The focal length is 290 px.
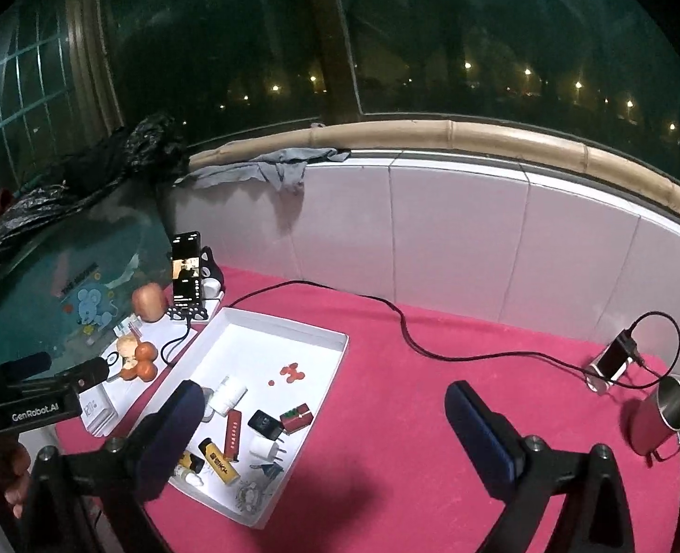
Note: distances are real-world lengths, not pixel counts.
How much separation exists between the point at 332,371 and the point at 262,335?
15.2cm

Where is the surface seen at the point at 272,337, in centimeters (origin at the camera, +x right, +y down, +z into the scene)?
(-11.7, 10.7, 48.6)

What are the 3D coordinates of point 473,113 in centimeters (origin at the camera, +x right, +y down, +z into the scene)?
(21.8, -26.7, 37.7)

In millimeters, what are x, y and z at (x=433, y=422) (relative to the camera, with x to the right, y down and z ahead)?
(126, 190, 329)

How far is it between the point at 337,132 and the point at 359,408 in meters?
0.412

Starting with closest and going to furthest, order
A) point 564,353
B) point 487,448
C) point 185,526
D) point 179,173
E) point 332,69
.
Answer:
point 487,448 < point 185,526 < point 564,353 < point 332,69 < point 179,173

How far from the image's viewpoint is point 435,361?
40.7 cm

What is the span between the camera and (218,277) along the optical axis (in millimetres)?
577

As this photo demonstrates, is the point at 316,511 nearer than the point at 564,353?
Yes

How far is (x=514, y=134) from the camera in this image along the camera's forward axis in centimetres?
30.6

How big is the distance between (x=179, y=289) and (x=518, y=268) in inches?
24.40

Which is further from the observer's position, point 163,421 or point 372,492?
point 372,492

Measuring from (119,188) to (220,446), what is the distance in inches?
22.48

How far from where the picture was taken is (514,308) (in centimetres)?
41.2

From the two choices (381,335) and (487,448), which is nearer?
(487,448)

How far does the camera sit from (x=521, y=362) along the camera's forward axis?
14.60 inches

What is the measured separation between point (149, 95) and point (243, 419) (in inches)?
37.44

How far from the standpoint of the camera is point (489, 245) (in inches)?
14.98

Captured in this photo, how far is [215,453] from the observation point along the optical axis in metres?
0.308

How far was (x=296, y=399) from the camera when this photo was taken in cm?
38.5

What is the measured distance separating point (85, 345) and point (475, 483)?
767mm

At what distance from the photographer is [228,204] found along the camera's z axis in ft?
1.825

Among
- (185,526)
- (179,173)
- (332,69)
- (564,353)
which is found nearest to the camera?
(185,526)
